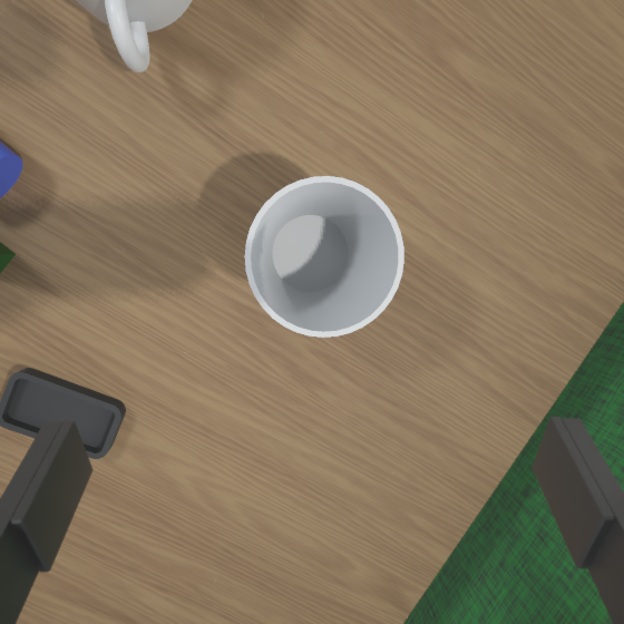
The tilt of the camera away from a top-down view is 10°.
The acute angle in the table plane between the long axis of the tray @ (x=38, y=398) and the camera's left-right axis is 23°.
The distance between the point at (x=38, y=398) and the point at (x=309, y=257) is 21 cm.
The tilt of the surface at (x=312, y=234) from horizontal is 0°.
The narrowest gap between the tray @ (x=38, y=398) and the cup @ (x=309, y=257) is 14 cm.
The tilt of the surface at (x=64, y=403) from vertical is 90°.
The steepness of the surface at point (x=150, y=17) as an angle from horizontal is 84°.
